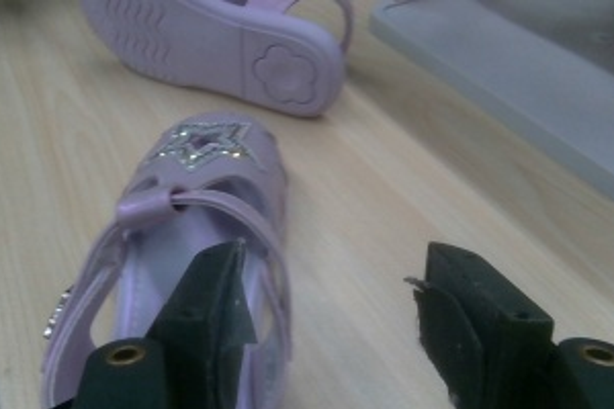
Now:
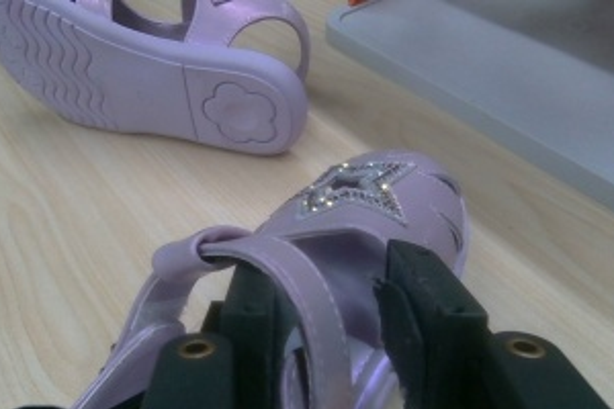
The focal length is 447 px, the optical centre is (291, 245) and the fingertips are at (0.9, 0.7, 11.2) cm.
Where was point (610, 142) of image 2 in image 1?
[612, 136]
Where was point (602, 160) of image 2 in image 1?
[601, 150]
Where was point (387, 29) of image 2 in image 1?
[425, 23]
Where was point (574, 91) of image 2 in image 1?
[586, 91]
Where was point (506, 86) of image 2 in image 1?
[524, 81]
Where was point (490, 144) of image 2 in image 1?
[503, 130]
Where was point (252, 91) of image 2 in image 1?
[298, 54]
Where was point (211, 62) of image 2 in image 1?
[267, 26]
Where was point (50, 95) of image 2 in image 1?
[121, 44]
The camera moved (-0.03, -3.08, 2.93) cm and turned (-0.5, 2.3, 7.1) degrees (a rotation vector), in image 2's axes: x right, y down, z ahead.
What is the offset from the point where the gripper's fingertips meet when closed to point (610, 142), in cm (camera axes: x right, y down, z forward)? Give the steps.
In image 1: (612, 136)
Lens distortion: small
With the camera's turn undone = (612, 136) rotated by (0.5, -2.3, -7.1) degrees = (571, 98)
Shift in y = 98 - 142 = -44 px
Pixels from centre = 98 - 245 = -147 px
Depth = (focal length · move down - pixels from centre · move ahead) / shift = (447 · (-3.08) - (-147) · 2.93) / (-44) = (-1376.76 - (-430.71)) / (-44) = -946.05 / (-44) = 21.5 cm
Right of the camera ≈ 15.5 cm
Down from the camera ≈ -5.0 cm
From the fingertips = (right, down, depth) - fingertips = (15.5, -5.0, 21.5) - (0.9, 0.7, 11.2) = (14.6, -5.7, 10.3) cm
Between the fingers? no
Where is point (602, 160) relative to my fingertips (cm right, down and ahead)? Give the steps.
In image 1: (601, 150)
Lens distortion: small
With the camera's turn undone = (601, 150) rotated by (0.5, -2.3, -7.1) degrees = (562, 113)
Shift in y = 113 - 160 = -47 px
Pixels from centre = 113 - 245 = -132 px
Depth = (focal length · move down - pixels from centre · move ahead) / shift = (447 · (-3.08) - (-132) · 2.93) / (-47) = (-1376.76 - (-386.76)) / (-47) = -990 / (-47) = 21.1 cm
Right of the camera ≈ 14.9 cm
Down from the camera ≈ -4.1 cm
From the fingertips = (right, down, depth) - fingertips = (14.9, -4.1, 21.1) - (0.9, 0.7, 11.2) = (14.0, -4.8, 9.9) cm
Between the fingers? no
